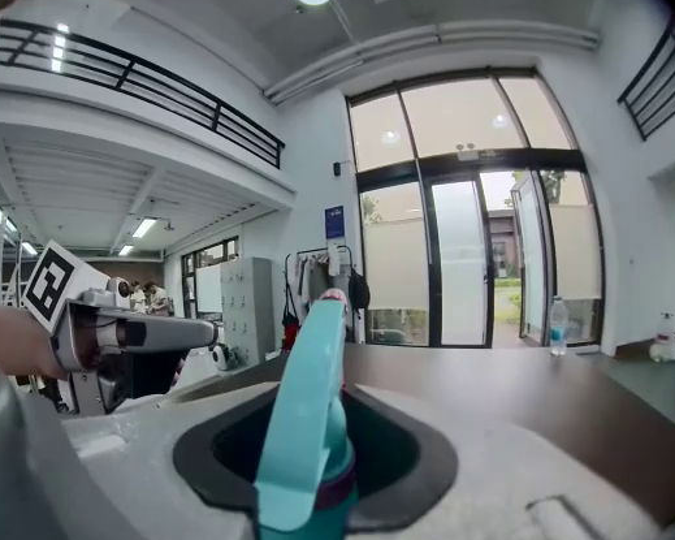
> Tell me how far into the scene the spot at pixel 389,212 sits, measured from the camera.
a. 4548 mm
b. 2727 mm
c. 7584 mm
b.
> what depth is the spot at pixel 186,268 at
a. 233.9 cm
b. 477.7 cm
b.
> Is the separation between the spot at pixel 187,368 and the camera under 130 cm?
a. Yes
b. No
b.
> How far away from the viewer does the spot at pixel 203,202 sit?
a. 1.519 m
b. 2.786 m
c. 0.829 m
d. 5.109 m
b.
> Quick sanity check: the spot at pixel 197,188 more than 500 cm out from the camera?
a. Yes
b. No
b.
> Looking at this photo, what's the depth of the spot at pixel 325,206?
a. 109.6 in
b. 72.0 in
a.
